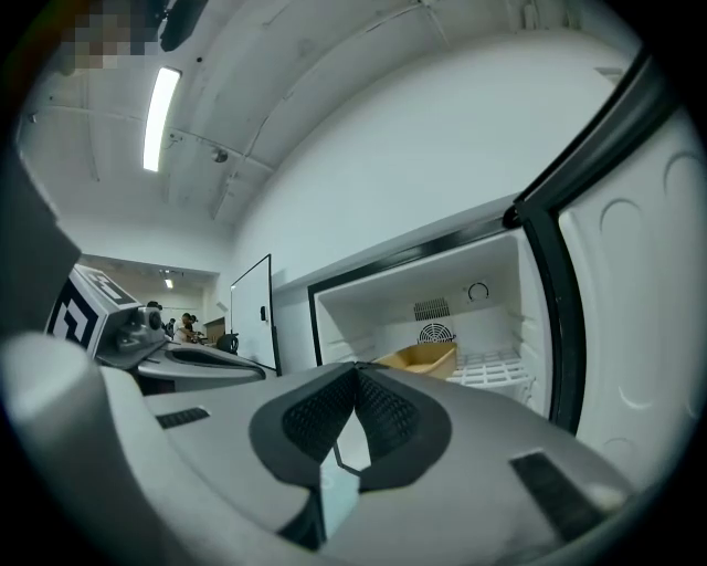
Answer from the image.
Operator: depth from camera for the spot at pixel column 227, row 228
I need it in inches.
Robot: 103.2 inches.
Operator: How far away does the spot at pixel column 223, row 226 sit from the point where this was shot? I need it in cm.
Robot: 257.7 centimeters.
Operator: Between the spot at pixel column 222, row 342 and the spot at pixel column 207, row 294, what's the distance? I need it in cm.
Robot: 287.1 centimeters.
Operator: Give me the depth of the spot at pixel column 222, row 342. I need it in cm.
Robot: 113.6 centimeters.
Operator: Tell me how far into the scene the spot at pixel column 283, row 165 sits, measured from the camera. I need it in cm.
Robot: 167.8 centimeters.
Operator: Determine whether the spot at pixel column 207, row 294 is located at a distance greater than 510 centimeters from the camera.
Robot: No.
